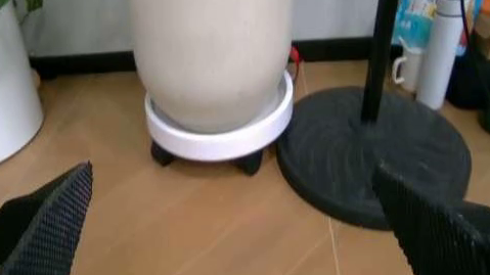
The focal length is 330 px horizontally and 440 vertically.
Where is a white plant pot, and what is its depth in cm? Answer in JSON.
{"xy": [206, 12], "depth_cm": 61.8}
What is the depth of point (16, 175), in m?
0.933
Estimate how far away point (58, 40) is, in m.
1.288
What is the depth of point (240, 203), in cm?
76.1
